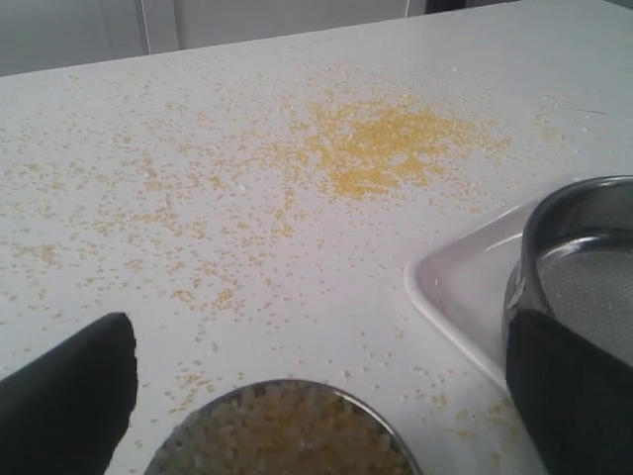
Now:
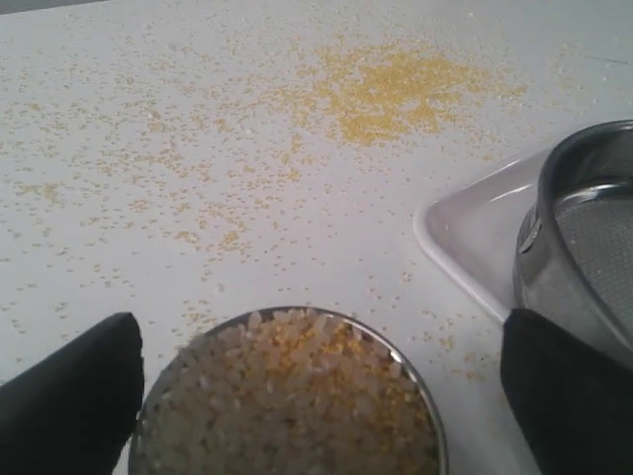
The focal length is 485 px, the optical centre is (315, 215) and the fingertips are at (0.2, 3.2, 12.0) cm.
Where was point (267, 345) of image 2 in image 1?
[259, 421]
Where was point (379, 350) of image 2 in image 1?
[369, 423]
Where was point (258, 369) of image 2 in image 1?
[251, 446]
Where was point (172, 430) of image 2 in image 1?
out of view
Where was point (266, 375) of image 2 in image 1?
[258, 452]
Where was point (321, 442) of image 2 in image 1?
out of view
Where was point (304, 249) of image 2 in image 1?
[297, 306]
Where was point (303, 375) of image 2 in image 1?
[294, 452]
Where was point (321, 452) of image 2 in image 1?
out of view
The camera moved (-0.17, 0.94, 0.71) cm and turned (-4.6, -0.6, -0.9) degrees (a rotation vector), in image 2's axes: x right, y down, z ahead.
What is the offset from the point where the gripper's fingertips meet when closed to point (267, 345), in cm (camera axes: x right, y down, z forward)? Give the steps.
Same point in image 1: (259, 421)
Lens distortion: small
Corrected for the turn = (259, 421) rotated by (4.6, 0.6, 0.9) degrees = (263, 375)
Shift in y = 375 - 345 = 30 px
Pixels from centre = 375 - 215 = 160 px
Depth = (focal length * move down - pixels from centre * move ahead) / shift = (485 * 0.94 - 160 * 0.71) / 30 = (455.9 - 113.6) / 30 = 342.3 / 30 = 11.4 cm
Right of the camera = (x - centre x) * depth / focal length = (267 - 315) * 11.4 / 485 = -1.1 cm
Down from the camera = (y - centre y) * depth / focal length = (345 - 215) * 11.4 / 485 = 3.1 cm
From the fingertips = (right, down, depth) - fingertips = (-1.1, 3.1, 11.4) - (0.2, 3.2, 12.0) = (-1.3, -0.1, -0.6) cm
Between the fingers? yes
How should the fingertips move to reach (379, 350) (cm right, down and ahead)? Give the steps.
Same point in image 1: (369, 423)
Lens distortion: small
Corrected for the turn = (369, 423) rotated by (4.6, 0.6, 0.9) degrees = (370, 379)
Shift in y = 379 - 350 = 29 px
Pixels from centre = 379 - 215 = 164 px
Depth = (focal length * move down - pixels from centre * move ahead) / shift = (485 * 0.94 - 164 * 0.71) / 29 = (455.9 - 116.44) / 29 = 339.46 / 29 = 11.7 cm
Right of the camera = (x - centre x) * depth / focal length = (379 - 315) * 11.7 / 485 = 1.5 cm
Down from the camera = (y - centre y) * depth / focal length = (350 - 215) * 11.7 / 485 = 3.3 cm
From the fingertips = (right, down, depth) - fingertips = (1.5, 3.3, 11.7) - (0.2, 3.2, 12.0) = (1.3, 0.1, -0.3) cm
Between the fingers? yes
